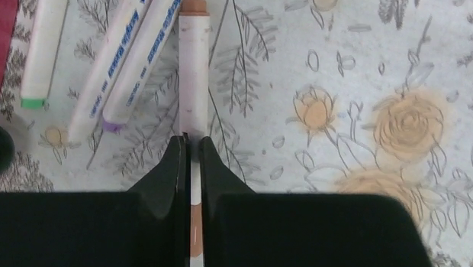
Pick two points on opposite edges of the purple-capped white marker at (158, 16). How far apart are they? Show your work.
Physical span ≈ 1.2 cm
Endpoints: (147, 11), (172, 24)
Span in pixels = sqrt((172 - 147)^2 + (24 - 11)^2) = 28 px
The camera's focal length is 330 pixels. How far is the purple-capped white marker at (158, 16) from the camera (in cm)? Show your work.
Depth = focal length * physical span / span in pixels = 330 * 1.2 / 28 = 14.1 cm
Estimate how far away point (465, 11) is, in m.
0.124
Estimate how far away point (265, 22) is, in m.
0.140
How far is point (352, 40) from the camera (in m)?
0.135
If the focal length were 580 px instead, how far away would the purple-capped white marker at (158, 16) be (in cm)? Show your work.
Depth = focal length * physical span / span in pixels = 580 * 1.2 / 28 = 24.9 cm
